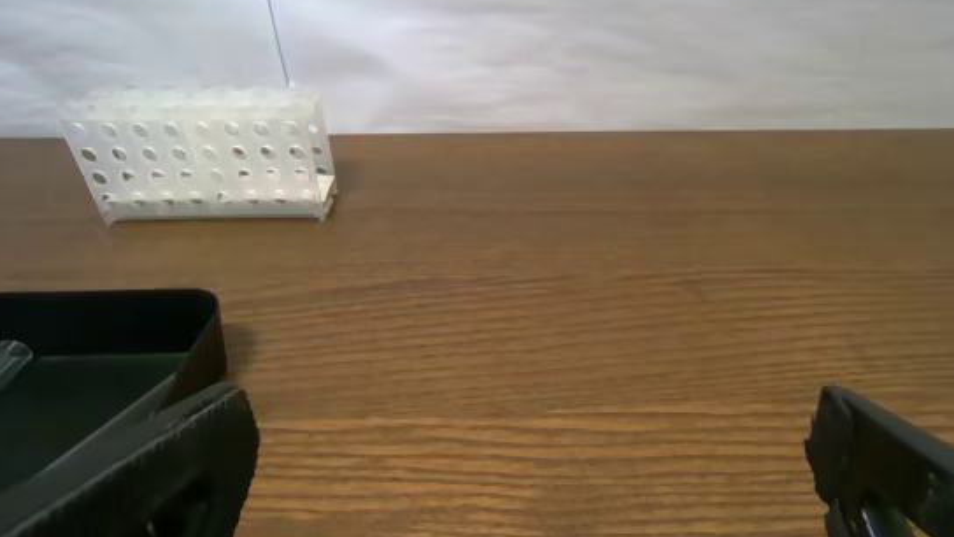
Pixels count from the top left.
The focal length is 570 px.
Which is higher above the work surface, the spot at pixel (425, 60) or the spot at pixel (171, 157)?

spot at pixel (425, 60)

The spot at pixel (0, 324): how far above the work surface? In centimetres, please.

2.7

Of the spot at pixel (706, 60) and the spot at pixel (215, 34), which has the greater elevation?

spot at pixel (215, 34)

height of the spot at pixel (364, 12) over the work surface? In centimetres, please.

12.4

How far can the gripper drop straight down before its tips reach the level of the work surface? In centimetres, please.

17.1

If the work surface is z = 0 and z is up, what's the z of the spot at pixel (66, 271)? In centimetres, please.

0.0

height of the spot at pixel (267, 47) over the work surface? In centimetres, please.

9.1

